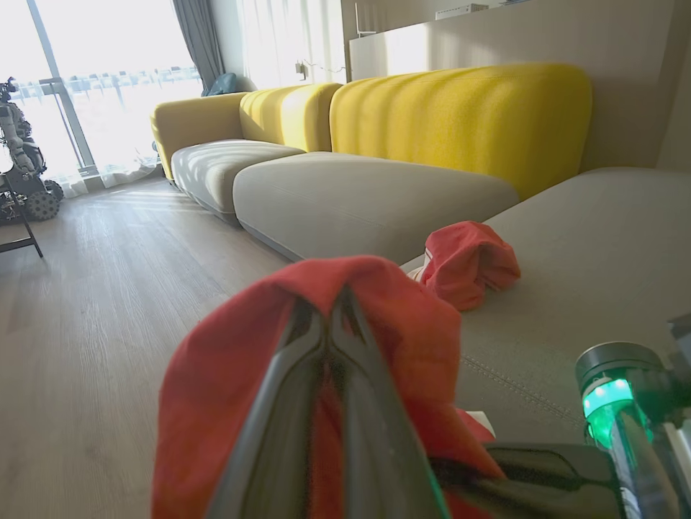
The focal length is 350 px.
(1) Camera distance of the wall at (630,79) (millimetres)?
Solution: approximately 1114 mm
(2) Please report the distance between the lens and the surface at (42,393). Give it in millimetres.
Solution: approximately 960 mm
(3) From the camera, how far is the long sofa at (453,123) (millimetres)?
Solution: approximately 1287 mm
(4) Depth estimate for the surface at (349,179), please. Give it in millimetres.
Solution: approximately 1222 mm
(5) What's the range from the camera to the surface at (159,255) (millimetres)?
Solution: approximately 1749 mm
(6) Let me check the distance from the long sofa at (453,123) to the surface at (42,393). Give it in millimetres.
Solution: approximately 1575 mm
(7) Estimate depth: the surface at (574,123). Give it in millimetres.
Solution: approximately 1155 mm
